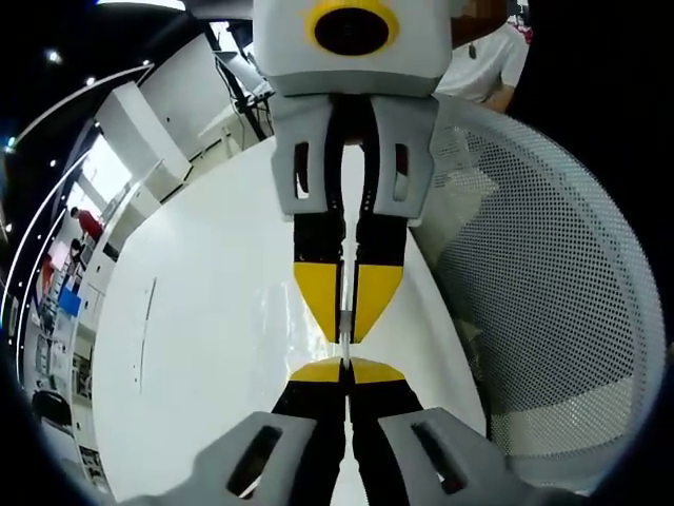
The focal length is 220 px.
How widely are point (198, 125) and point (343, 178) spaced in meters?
4.775

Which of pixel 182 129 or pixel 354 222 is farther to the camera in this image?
pixel 182 129

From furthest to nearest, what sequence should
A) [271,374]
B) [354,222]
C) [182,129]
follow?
[182,129] → [354,222] → [271,374]

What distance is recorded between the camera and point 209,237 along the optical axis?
427mm

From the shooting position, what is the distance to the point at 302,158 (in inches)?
4.08

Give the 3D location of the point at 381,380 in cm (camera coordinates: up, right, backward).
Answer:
(-5.2, 1.6, -8.0)

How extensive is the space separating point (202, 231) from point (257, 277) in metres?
0.262

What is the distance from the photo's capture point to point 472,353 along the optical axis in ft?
0.670

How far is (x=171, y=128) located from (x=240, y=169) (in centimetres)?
467.3

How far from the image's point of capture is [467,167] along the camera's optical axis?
20.4 centimetres

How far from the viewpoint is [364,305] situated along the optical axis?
0.375ft

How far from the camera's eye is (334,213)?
0.108 metres

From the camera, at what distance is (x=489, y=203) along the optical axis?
18.7 cm

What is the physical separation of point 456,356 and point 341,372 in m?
0.157

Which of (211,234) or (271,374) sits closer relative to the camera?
(271,374)

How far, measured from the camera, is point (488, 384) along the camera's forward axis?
177 millimetres

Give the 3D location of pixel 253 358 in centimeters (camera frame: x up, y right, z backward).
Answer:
(-13.3, -11.4, -24.4)

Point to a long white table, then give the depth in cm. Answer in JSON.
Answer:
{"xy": [200, 348], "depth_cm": 27.4}
